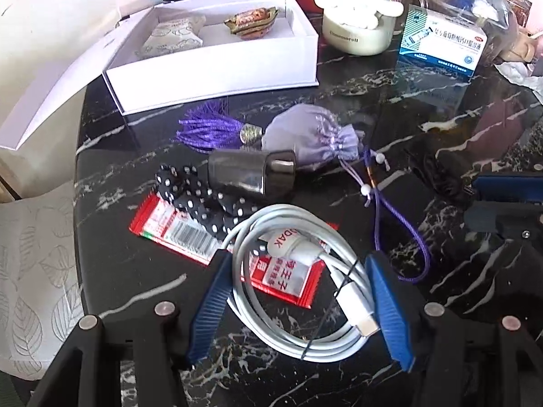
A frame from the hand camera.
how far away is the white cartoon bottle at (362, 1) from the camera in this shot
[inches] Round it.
10
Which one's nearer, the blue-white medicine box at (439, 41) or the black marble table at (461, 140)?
black marble table
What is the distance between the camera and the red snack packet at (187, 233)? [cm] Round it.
17
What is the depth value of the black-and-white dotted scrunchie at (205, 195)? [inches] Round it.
7
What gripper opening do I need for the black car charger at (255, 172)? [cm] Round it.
3
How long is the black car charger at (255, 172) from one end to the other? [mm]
58
